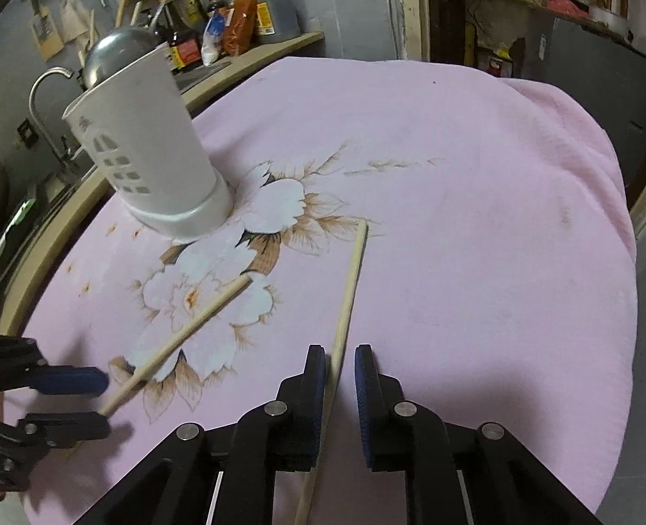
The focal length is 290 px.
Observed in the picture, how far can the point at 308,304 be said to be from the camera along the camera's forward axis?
14.6 cm

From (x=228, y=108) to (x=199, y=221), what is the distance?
0.208 m

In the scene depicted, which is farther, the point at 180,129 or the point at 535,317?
the point at 180,129

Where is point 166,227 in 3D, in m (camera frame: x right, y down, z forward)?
(-0.117, -0.028, 0.191)

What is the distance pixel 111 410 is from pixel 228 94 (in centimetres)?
39.5

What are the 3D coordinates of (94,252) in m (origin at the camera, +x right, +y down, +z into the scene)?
(-0.229, -0.014, 0.220)

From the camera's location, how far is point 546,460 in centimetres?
7.1

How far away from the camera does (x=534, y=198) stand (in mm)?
149

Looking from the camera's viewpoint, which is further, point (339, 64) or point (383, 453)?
point (339, 64)

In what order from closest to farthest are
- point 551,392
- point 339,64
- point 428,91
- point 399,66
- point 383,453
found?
point 383,453
point 551,392
point 428,91
point 399,66
point 339,64

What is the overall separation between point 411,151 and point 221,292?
6.46 inches

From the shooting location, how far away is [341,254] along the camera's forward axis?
16.0 cm

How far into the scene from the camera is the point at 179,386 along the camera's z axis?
13.1 centimetres

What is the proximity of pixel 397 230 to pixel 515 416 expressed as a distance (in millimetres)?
117

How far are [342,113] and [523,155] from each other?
0.162 meters

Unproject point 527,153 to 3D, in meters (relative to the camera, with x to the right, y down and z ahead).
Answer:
(0.160, -0.089, 0.172)

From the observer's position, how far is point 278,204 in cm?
19.0

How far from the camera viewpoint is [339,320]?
137 millimetres

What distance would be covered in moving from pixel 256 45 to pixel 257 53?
103mm

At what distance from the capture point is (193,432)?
6.4cm

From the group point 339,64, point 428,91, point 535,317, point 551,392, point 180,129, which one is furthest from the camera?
point 339,64

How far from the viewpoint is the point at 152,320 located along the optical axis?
0.156 metres

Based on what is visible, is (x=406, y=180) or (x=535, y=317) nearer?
(x=535, y=317)
